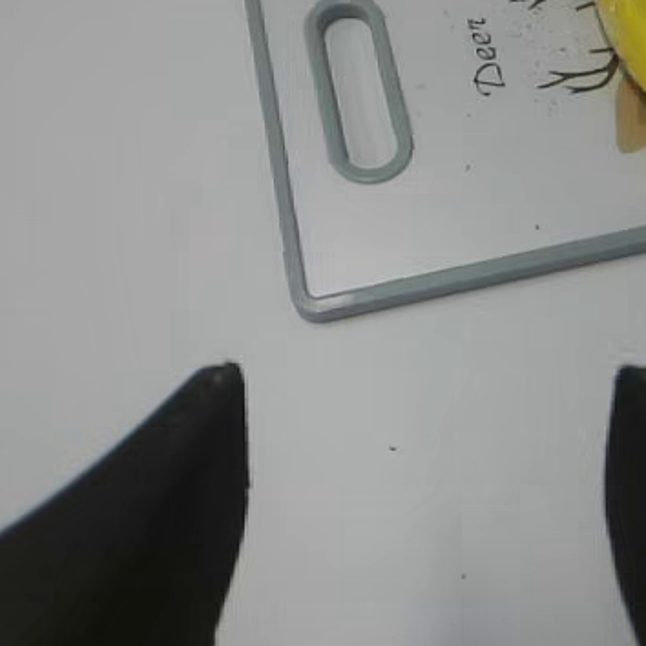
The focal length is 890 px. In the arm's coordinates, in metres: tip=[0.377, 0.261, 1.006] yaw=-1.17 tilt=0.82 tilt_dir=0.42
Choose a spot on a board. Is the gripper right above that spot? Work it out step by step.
Board: at (369, 232)
Where the gripper would land: (424, 573)
Gap right in the image ≈ -0.024 m
Gap up in the image ≈ 0.140 m
Image right, in the arm's axes = (cos(yaw), sin(yaw)) = (cos(-1.17), sin(-1.17)) = (0.390, -0.921)
Image up, in the arm's axes = (-sin(yaw), cos(yaw)) = (0.921, 0.390)
Move = gap right · image right + gap up · image up = -0.024 · (0.390, -0.921) + 0.140 · (0.921, 0.390) = (0.120, 0.077) m
New position = tip + move = (0.377, 0.261) + (0.120, 0.077) = (0.497, 0.338) m
Distance to move = √(0.120² + 0.077²) = 0.143 m
Lined up (within 0.02 m)? 0.143 ≥ 0.02, so no
